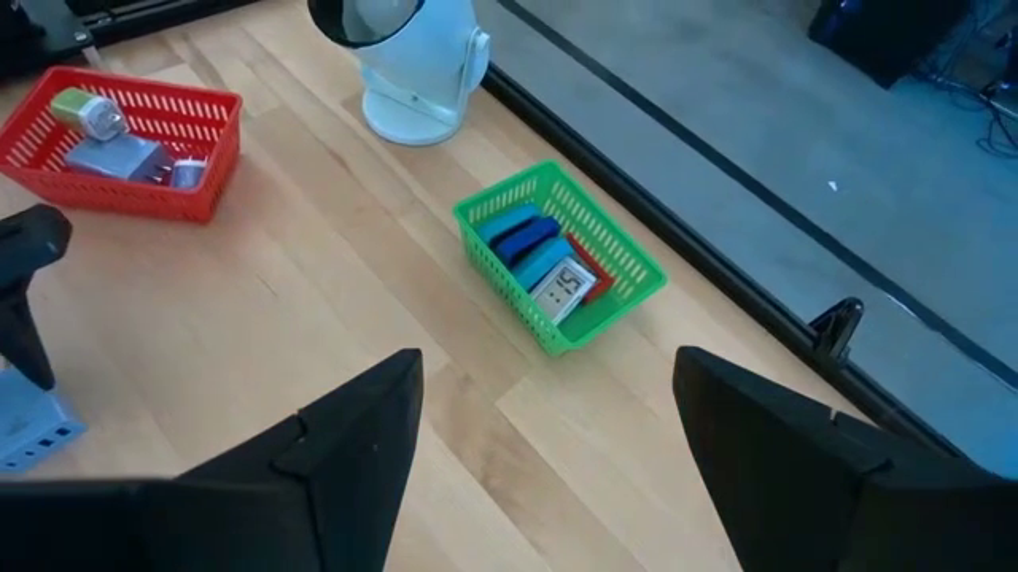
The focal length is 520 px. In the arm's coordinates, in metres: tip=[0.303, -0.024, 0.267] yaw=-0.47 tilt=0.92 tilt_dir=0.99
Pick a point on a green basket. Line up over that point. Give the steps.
Green basket: at (543, 185)
Where the gripper would land: (465, 528)
Gap right in the image ≈ 0.057 m
Gap up in the image ≈ 0.283 m
Image right, in the arm's axes = (cos(yaw), sin(yaw)) = (cos(-0.47), sin(-0.47)) = (0.892, -0.453)
Image up, in the arm's axes = (-sin(yaw), cos(yaw)) = (0.453, 0.892)
Move = gap right · image right + gap up · image up = 0.057 · (0.892, -0.453) + 0.283 · (0.453, 0.892) = (0.179, 0.227) m
New position = tip + move = (0.303, -0.024) + (0.179, 0.227) = (0.482, 0.203) m
Distance to move = √(0.179² + 0.227²) = 0.289 m
Lined up before the move (within 0.02 m)? 0.289 ≥ 0.02, so no
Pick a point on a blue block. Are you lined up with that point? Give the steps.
Blue block: at (40, 426)
Where the gripper would land: (465, 528)
Gap right in the image ≈ -0.270 m
Gap up in the image ≈ 0.050 m
Image right, in the arm's axes = (cos(yaw), sin(yaw)) = (cos(-0.47), sin(-0.47)) = (0.892, -0.453)
Image up, in the arm's axes = (-sin(yaw), cos(yaw)) = (0.453, 0.892)
Move = gap right · image right + gap up · image up = -0.270 · (0.892, -0.453) + 0.050 · (0.453, 0.892) = (-0.218, 0.167) m
New position = tip + move = (0.303, -0.024) + (-0.218, 0.167) = (0.085, 0.143) m
Distance to move = √((-0.218)² + 0.167²) = 0.275 m
Lined up (within 0.02 m)? 0.275 ≥ 0.02, so no
